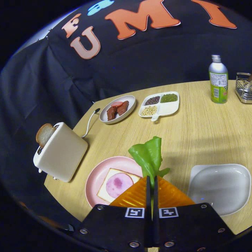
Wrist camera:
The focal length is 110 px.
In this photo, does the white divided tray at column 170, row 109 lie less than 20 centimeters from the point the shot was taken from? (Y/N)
N
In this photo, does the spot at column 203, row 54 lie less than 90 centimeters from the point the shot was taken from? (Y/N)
Y
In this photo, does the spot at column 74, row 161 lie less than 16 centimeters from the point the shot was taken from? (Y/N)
N
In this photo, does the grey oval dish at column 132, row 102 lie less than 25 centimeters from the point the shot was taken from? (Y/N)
N
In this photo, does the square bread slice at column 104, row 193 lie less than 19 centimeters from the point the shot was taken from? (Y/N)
N
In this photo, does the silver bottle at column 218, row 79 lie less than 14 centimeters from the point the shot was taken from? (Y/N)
N
